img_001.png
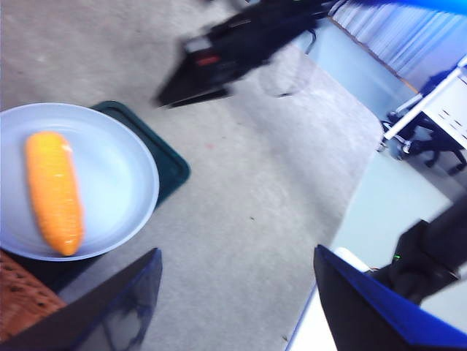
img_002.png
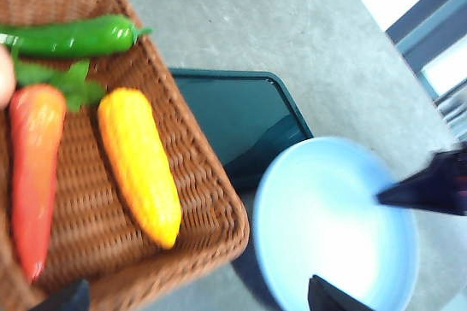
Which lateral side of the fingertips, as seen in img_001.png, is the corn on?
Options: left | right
left

